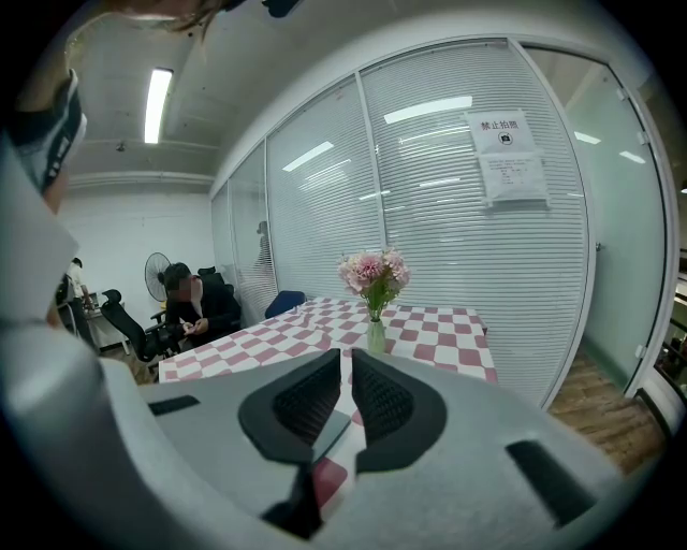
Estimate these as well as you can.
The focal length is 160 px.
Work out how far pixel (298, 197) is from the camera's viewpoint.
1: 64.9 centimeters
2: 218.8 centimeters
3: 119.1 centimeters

3

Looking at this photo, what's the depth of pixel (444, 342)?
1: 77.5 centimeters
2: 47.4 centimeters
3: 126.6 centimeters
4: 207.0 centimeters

2

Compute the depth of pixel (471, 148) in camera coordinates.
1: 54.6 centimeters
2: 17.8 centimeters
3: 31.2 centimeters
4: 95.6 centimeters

1

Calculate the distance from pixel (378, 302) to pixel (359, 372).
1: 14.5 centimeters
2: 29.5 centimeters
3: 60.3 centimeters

2

